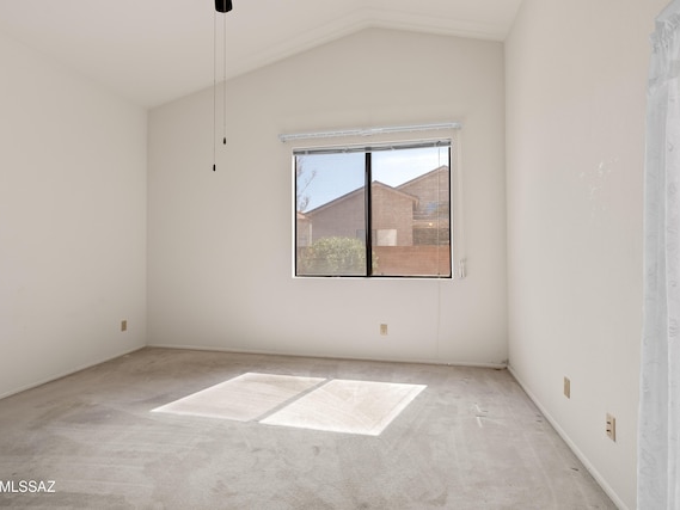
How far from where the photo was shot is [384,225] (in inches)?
161

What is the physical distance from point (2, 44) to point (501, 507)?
14.0 feet

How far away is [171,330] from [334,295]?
1.92m

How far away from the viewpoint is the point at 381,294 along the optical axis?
4006mm

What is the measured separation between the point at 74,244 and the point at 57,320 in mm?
686

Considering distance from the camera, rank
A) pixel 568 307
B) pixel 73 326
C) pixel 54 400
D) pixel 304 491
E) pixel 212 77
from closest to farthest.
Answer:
pixel 304 491 → pixel 568 307 → pixel 54 400 → pixel 73 326 → pixel 212 77

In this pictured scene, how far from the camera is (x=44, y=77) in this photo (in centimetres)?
329

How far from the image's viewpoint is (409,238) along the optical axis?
403 cm

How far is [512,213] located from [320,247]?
185 centimetres

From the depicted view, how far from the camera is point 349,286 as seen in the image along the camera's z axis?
4.08 m

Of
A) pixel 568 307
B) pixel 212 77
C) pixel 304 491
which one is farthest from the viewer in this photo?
pixel 212 77

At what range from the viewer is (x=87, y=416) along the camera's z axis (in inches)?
102

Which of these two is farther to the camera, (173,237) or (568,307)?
(173,237)

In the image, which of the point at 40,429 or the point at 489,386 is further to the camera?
the point at 489,386

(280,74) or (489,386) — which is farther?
(280,74)

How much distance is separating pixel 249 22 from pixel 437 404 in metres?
3.50

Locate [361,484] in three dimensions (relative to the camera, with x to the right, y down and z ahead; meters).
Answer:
(0.10, 1.05, 1.85)

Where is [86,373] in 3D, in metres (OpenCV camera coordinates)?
(-2.25, 1.05, 3.55)

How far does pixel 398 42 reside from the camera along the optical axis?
158 inches

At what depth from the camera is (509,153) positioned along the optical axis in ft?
11.9

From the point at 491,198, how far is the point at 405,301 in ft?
4.14

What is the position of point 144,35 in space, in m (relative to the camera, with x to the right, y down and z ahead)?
(-1.63, -1.83, 3.33)

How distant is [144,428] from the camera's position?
243cm
